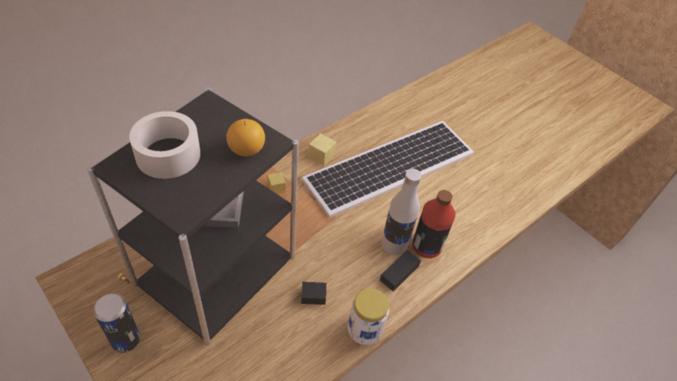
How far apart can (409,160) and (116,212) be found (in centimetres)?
125.7

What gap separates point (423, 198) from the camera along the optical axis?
132.1 cm

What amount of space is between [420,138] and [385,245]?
355 millimetres

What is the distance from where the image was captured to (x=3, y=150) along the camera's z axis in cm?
225.0

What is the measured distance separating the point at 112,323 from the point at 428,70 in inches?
87.40

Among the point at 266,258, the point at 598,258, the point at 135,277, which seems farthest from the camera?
the point at 598,258

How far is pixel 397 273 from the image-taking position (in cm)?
115.2

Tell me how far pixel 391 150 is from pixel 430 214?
31.5cm

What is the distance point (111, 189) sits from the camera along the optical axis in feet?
7.103

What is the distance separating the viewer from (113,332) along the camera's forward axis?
955 mm

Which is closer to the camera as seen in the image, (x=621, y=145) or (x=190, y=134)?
(x=190, y=134)

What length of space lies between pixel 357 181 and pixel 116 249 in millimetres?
555

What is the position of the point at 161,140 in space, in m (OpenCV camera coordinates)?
(-0.288, -0.082, 0.897)

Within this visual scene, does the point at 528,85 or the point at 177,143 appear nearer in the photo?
the point at 177,143

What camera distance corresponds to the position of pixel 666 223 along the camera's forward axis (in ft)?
7.484

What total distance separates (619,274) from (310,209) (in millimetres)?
1427

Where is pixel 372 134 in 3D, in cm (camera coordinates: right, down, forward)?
(9.0, -14.5, 144.7)

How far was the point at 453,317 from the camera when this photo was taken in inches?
75.84

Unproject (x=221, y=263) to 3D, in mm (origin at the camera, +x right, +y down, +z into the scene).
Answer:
(-201, 126, 953)

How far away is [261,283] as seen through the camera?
1125mm

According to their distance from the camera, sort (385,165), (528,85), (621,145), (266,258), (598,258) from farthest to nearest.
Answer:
(598,258), (528,85), (621,145), (385,165), (266,258)

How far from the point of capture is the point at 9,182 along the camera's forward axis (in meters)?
2.147
